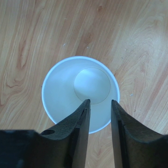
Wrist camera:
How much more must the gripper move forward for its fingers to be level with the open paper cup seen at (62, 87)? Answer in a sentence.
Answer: Ignoring sideways offset, the open paper cup seen at (62, 87) is ahead of the fingertips along the gripper's axis by 0.052 meters.
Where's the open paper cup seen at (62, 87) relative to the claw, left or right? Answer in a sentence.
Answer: Relative to the gripper, the open paper cup seen at (62, 87) is on the left.
